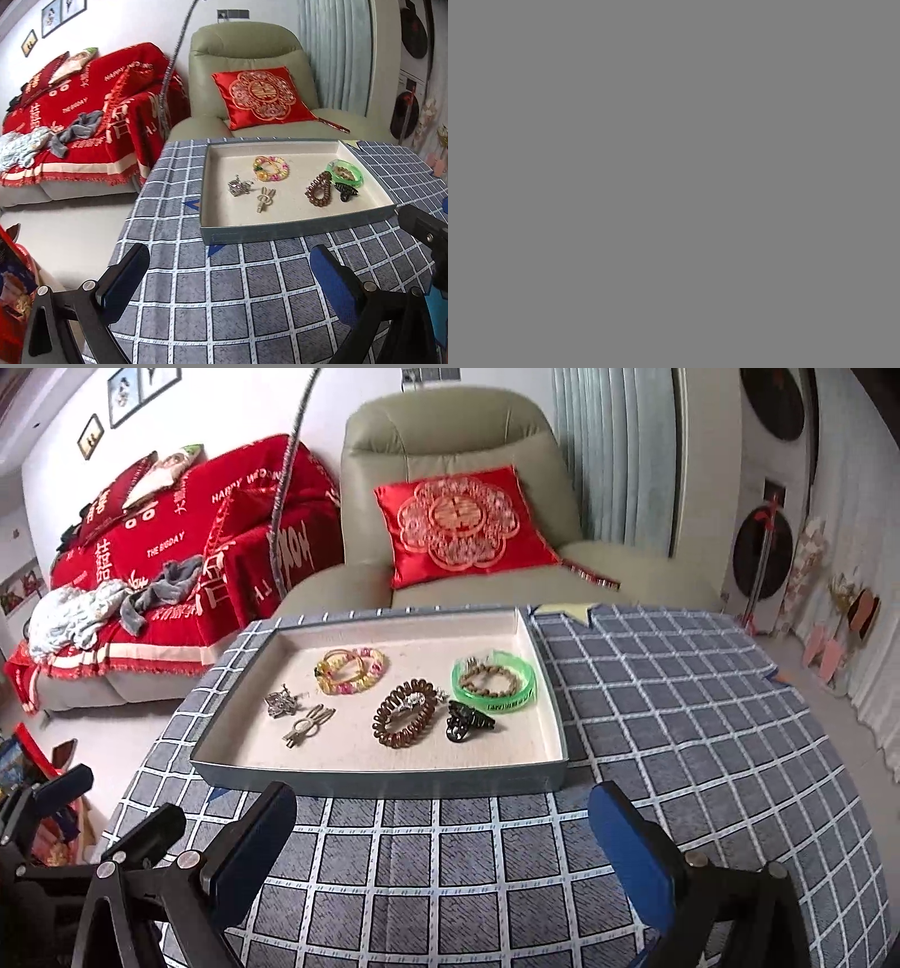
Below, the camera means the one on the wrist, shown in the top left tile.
Is it point [137, 40] or point [344, 103] that's farther from the camera? Answer: point [137, 40]
how far away is point [73, 178] from the camera in this shot Answer: approx. 83 cm
From where this photo was taken, how far away is the sofa at [71, 188]? Answer: approx. 91 cm
Which lies at the greater depth: point [303, 241] or point [211, 341]? Answer: point [303, 241]
ok so point [144, 317] and point [293, 239], which one is further away from the camera in this shot Answer: point [293, 239]
Quick check: how far is point [211, 341] from the sofa at [71, 188]? Answer: approx. 122 cm
Estimate, in the real 3D scene, the distance from point [73, 178] to point [303, 241]. Answer: approx. 113 cm
